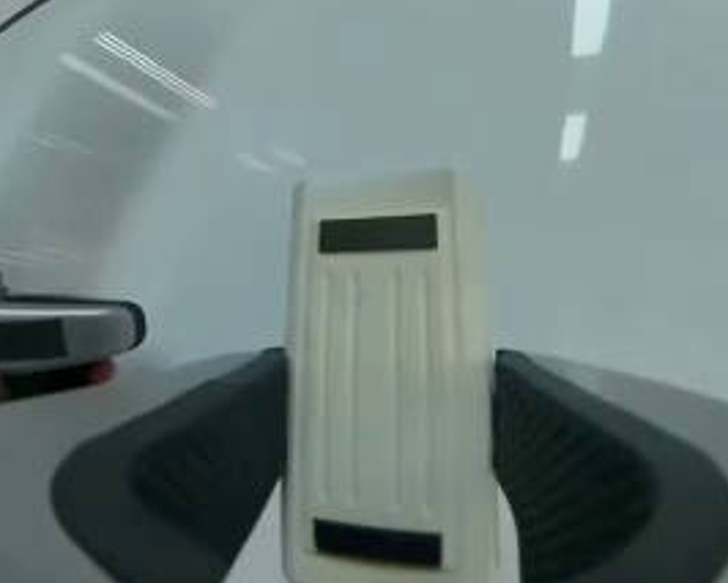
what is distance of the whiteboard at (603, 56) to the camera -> Depth: 17.8 cm.
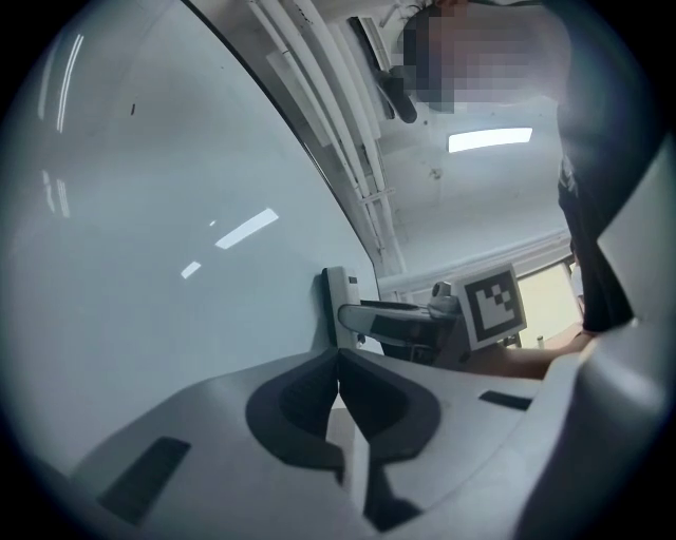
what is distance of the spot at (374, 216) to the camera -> Depth: 198.8 cm.
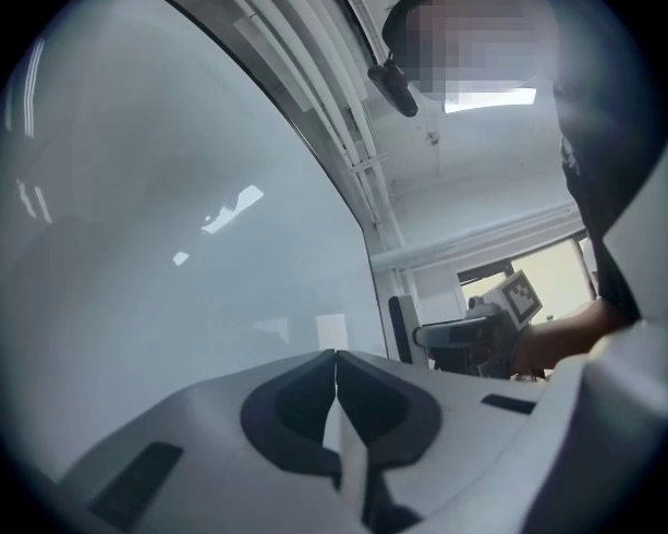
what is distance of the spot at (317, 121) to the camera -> Depth: 142.0 cm.
